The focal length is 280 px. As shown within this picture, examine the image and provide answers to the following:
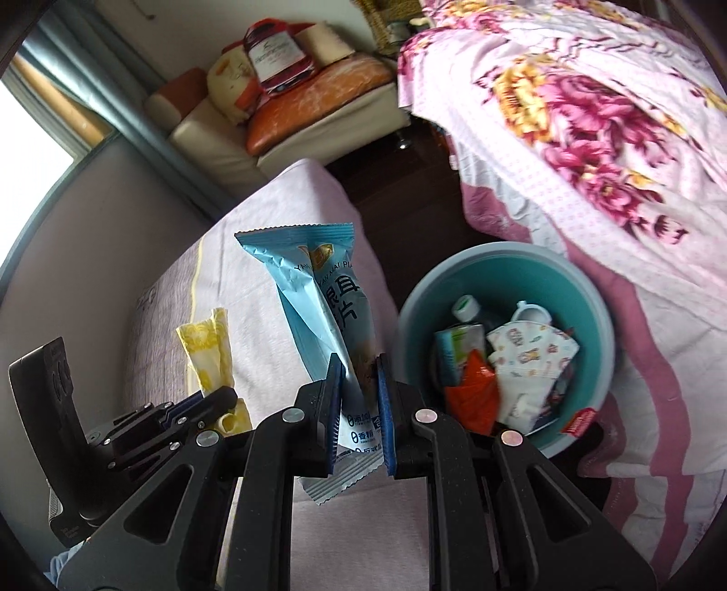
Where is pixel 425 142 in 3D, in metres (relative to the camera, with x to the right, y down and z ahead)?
(0.307, -0.696, 1.133)

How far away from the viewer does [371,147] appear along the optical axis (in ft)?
3.980

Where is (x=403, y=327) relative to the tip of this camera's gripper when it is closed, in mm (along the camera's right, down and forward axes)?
(45, -1, 161)

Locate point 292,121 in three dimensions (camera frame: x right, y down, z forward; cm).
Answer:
(-24.9, -64.9, 88.7)

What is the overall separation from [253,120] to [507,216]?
1151 millimetres

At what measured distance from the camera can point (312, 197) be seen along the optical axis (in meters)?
0.380

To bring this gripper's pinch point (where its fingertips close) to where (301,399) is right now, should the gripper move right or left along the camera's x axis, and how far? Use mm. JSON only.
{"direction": "left", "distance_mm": 21}

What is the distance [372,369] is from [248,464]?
0.223ft

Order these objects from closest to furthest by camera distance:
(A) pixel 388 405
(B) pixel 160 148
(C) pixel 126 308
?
(A) pixel 388 405
(C) pixel 126 308
(B) pixel 160 148

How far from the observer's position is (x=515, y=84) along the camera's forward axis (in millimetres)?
231

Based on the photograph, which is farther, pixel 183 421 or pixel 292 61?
pixel 292 61

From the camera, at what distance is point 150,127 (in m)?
0.681

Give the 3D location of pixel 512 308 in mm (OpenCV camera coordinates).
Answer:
(204, 20, 331)

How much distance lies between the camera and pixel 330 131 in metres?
0.939

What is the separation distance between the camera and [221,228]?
18.23 inches

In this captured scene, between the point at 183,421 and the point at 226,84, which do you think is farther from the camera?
the point at 226,84

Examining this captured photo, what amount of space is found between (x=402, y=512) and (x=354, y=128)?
3.722 ft

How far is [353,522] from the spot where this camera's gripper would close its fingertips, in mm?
151

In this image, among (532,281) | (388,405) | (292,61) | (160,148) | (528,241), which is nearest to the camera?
(388,405)

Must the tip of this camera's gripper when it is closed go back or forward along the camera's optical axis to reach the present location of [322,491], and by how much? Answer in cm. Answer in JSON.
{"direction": "back", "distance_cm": 2.5}

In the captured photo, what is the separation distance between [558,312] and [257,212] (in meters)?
0.464

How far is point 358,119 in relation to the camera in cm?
92.3

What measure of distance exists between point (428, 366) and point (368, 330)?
252mm

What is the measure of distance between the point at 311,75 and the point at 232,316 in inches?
46.29

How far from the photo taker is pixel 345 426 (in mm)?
112

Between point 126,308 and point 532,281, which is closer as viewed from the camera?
point 532,281

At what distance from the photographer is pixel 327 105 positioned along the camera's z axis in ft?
2.817
